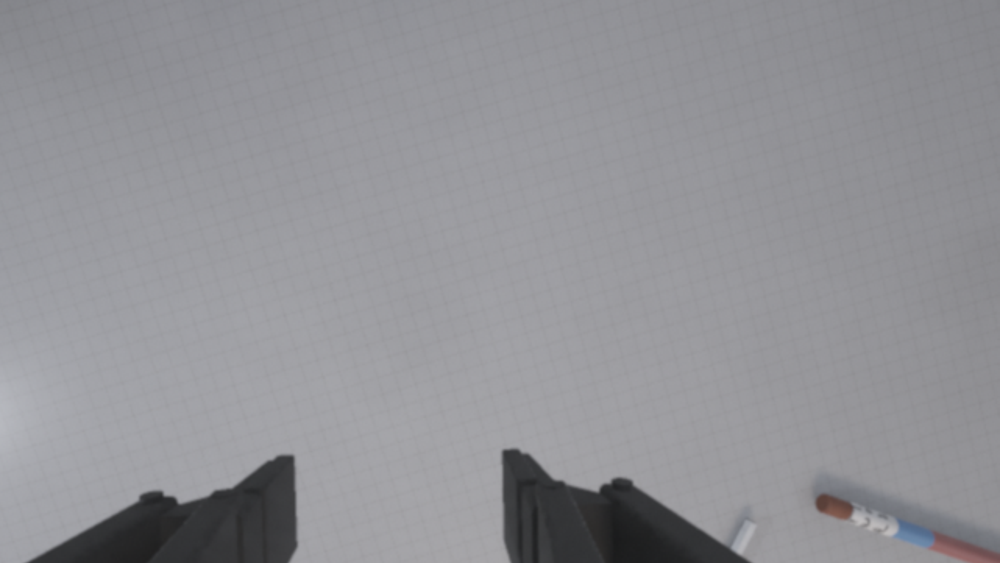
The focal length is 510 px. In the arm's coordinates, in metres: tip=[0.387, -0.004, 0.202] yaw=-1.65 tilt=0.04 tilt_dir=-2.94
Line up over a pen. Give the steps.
Pen: at (908, 532)
Where the gripper would land: (410, 401)
Gap right in the image ≈ 0.248 m
Gap up in the image ≈ -0.073 m
Image right, in the arm's axes = (cos(yaw), sin(yaw)) = (cos(-1.65), sin(-1.65)) = (-0.079, -0.997)
Image up, in the arm's axes = (-sin(yaw), cos(yaw)) = (0.997, -0.079)
Move = gap right × image right + gap up × image up = 0.248 × (-0.079, -0.997) + (-0.073) × (0.997, -0.079) = (-0.092, -0.241) m
New position = tip + move = (0.387, -0.004) + (-0.092, -0.241) = (0.295, -0.245) m
Length of the move = √((-0.092)² + (-0.241)²) = 0.258 m
Lined up before the move (within 0.02 m)? 0.258 ≥ 0.02, so no
